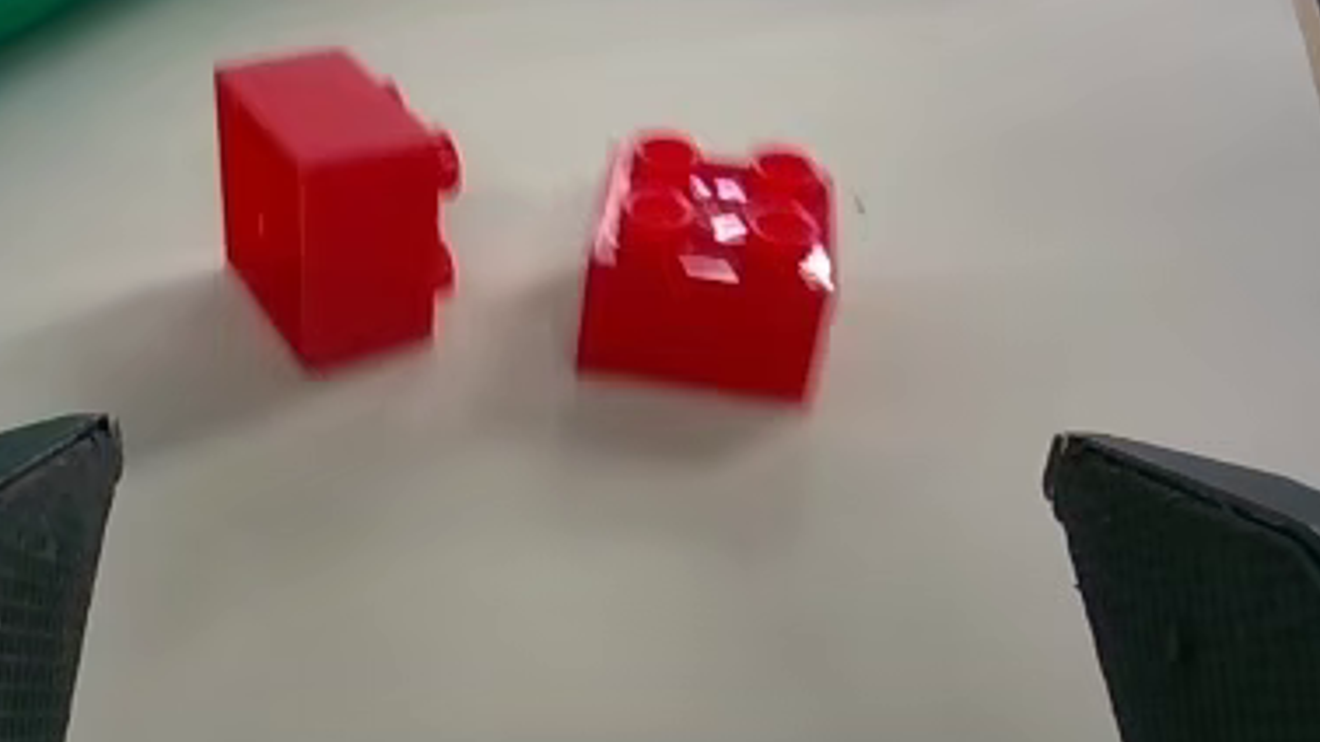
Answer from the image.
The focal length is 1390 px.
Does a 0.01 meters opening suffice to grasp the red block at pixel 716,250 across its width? No.
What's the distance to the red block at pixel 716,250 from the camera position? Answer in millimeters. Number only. 177
